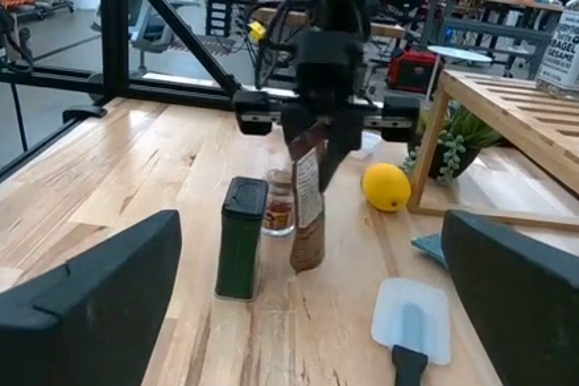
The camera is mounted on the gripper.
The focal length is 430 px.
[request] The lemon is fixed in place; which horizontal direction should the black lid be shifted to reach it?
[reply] Right
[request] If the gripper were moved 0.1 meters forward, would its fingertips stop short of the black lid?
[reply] Yes
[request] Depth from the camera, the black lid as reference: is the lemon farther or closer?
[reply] Farther
